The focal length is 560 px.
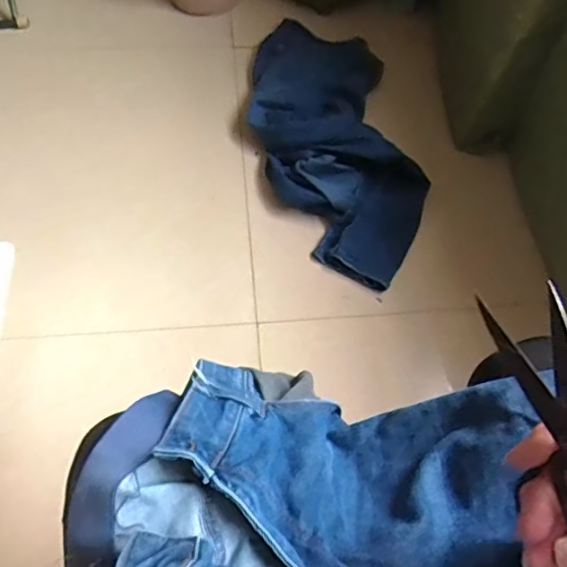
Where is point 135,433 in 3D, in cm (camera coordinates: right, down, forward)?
(-10.4, 10.5, 39.5)

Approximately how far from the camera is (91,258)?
1.156 meters

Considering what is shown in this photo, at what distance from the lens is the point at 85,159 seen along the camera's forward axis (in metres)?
1.398

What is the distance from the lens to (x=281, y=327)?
1072 mm

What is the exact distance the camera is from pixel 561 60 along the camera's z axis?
108.5cm

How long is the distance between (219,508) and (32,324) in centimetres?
76.4

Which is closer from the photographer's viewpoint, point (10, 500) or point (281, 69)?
point (10, 500)

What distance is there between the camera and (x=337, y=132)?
119.5 cm

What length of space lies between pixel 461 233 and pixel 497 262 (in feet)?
0.367

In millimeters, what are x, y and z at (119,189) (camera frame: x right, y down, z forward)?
(-386, -221, 1328)

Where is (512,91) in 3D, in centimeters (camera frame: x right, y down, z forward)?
(49.2, -41.1, 120.8)

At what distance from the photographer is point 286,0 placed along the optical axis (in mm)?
1656

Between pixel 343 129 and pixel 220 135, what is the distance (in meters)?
0.346

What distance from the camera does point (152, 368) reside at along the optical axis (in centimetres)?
102.0

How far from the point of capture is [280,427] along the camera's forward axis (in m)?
0.455

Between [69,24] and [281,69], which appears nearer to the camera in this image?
[281,69]

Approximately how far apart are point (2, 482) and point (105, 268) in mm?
437

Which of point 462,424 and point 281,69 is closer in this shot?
point 462,424

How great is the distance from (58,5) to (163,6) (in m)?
0.283

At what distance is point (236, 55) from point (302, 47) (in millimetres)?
197

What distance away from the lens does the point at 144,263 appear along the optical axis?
1158mm

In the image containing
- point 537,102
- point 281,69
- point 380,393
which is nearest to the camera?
point 380,393

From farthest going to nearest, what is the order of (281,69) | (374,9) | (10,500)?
(374,9) > (281,69) > (10,500)
